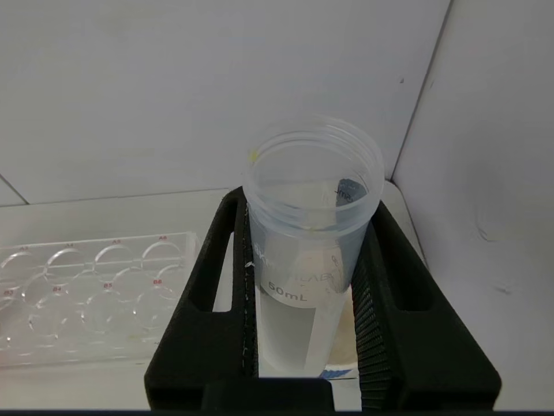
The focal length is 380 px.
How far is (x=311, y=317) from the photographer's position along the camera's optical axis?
0.156 meters

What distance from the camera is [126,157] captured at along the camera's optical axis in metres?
0.357

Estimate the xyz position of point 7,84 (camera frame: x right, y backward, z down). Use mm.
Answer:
(-208, -283, -95)

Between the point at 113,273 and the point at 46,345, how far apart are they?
0.326 feet

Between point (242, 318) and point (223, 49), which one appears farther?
point (223, 49)

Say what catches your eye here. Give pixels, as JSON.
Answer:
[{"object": "empty clear test tube", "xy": [312, 231]}]

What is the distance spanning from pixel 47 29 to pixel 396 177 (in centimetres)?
33.0

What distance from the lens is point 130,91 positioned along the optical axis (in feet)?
0.980

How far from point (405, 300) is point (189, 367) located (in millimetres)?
72

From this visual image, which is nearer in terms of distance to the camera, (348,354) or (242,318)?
(242,318)

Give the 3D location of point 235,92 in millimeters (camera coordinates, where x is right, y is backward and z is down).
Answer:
(-34, -309, -95)

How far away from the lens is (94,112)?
1.024 ft

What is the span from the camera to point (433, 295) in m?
0.111

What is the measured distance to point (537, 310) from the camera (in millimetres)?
203

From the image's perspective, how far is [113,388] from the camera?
291 millimetres

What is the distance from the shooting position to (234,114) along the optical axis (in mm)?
327

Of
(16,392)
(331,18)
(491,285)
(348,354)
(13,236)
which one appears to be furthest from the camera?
(13,236)

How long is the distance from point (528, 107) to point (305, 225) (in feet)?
0.500
